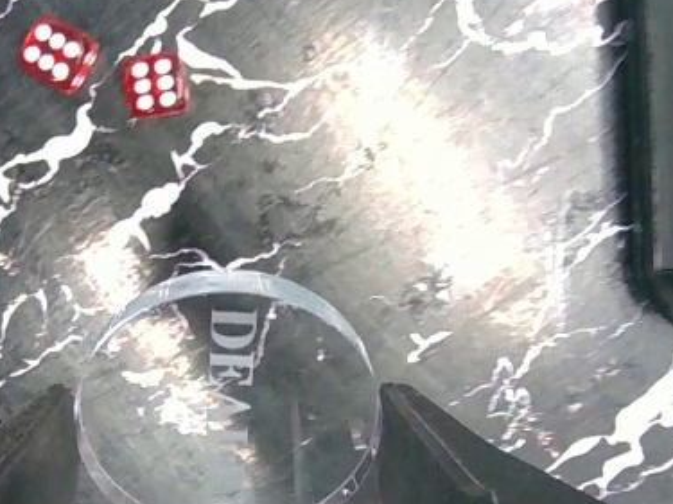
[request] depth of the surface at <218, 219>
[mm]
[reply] That's 253 millimeters.
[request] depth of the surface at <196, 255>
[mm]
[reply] Depth: 253 millimeters.
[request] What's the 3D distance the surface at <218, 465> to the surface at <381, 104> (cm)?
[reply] Around 13.9 centimeters.
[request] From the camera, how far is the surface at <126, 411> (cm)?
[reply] Roughly 15.1 centimeters from the viewpoint.
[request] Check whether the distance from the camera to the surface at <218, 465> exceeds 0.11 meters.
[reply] yes
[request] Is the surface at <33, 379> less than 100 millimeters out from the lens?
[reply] no
